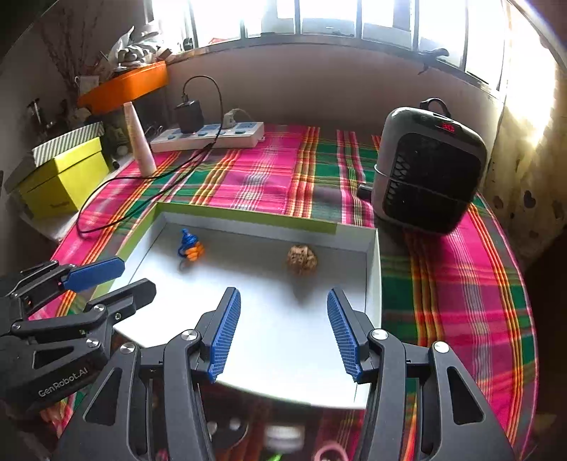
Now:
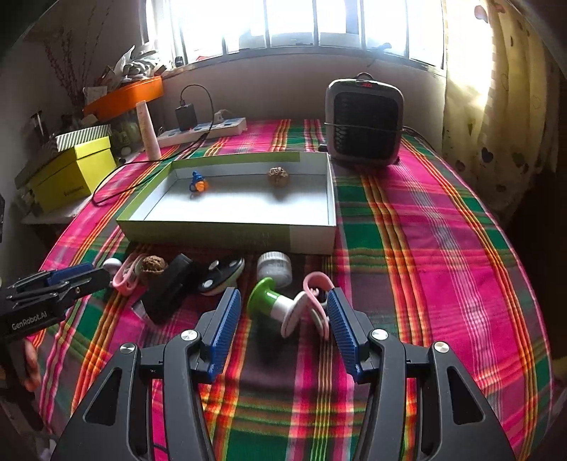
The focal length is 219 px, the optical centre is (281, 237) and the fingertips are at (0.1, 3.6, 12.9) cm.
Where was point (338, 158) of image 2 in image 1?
[384, 219]
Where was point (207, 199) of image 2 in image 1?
[201, 279]
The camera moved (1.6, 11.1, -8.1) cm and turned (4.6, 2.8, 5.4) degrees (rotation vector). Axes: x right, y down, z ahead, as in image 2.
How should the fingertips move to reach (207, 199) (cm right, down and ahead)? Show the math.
Same point in image 1: (201, 279)
Lens distortion: small
With the camera's turn undone = (201, 279) rotated by (-4.6, -2.8, -5.4) degrees = (192, 307)
Disparity in y = 307 − 199 = 108 px
Pixels from centre = 307 − 237 = 70 px
Depth = (focal length × move down − pixels from centre × move ahead) / disparity = (219 × 11.1 − 70 × (-8.1)) / 108 = (2430.9 − (-567)) / 108 = 2997.9 / 108 = 27.8 cm
Right of the camera ≈ -10.0 cm
Down from the camera ≈ -5.1 cm
From the fingertips = (right, down, depth) − fingertips = (-10.0, -5.1, 27.8) − (0.1, 3.6, 12.9) = (-10.1, -8.7, 14.9) cm
Is that point where the fingertips would close? no
